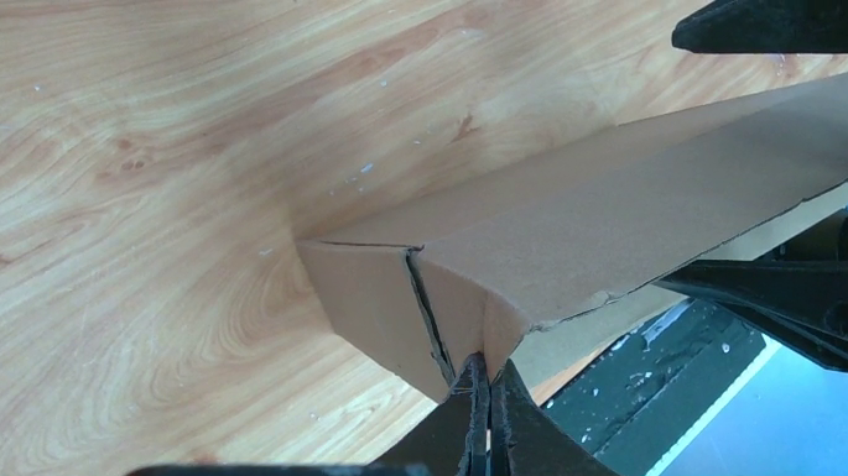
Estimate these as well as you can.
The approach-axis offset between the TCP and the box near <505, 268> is 1.2cm.
